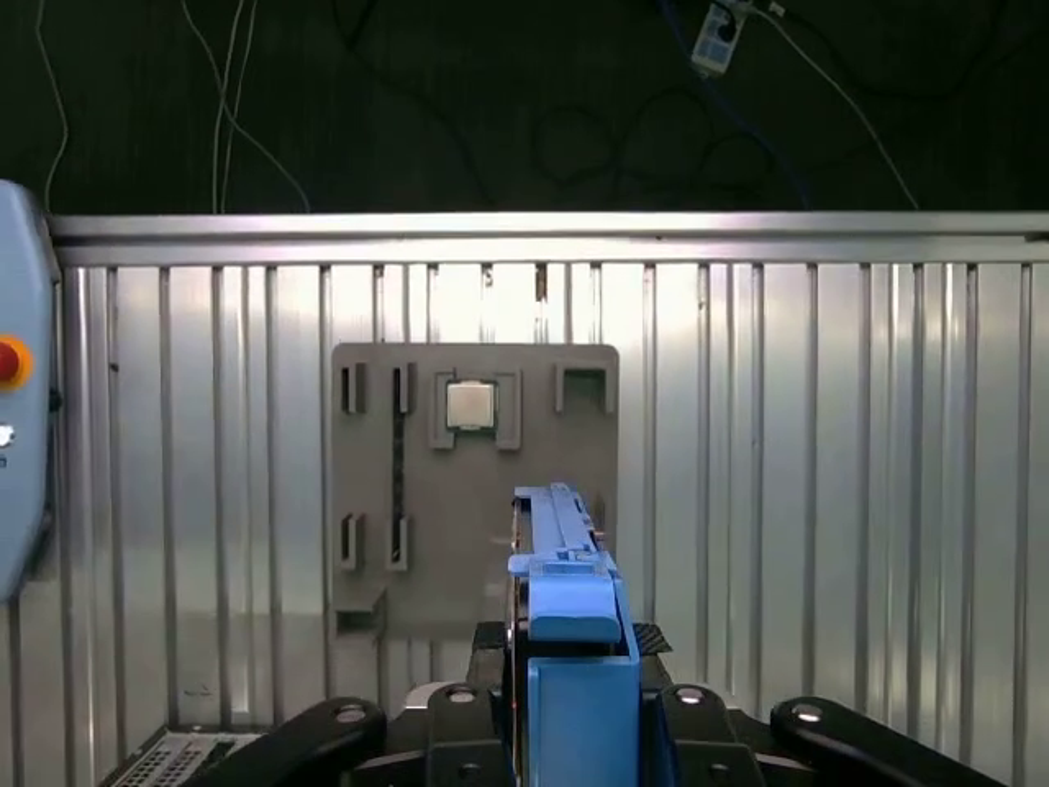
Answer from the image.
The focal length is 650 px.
With the gripper opened to 20 mm, will the processor chip fit between the fingers? Write 1 for yes and 0 for no.
=> 0
please estimate depth for the processor chip
Answer in millimeters.
=> 458 mm, roughly.
ok so the grey fixture tray and the disk, which one is further away from the camera in this shot
=> the grey fixture tray
